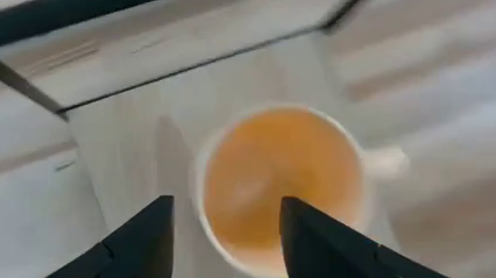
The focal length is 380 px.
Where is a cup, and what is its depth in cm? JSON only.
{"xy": [285, 152], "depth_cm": 20.8}
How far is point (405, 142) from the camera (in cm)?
34.0
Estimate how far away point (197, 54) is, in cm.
32.6
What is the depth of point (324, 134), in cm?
19.7
